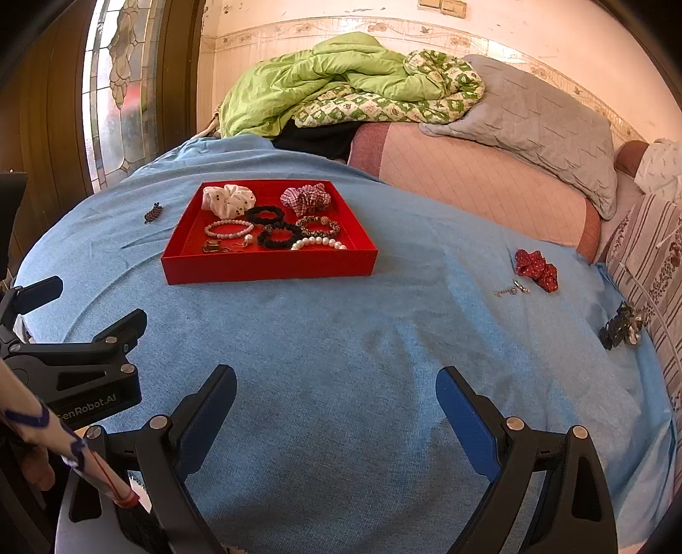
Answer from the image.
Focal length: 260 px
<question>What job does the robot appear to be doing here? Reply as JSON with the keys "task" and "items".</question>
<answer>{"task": "tidying up accessories", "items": ["scrunchies", "bracelets", "hair accessories"]}</answer>
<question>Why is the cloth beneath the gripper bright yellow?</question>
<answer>The cloth beneath the gripper is actually blue, not yellow.</answer>
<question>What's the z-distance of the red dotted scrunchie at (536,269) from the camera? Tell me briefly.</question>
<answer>0.335 m.</answer>
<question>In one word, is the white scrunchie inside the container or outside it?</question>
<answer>Inside</answer>
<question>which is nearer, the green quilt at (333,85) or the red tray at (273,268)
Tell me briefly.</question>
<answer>The red tray sits closer.</answer>
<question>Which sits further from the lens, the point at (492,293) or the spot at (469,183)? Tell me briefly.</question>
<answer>The spot at (469,183) is the farther one.</answer>
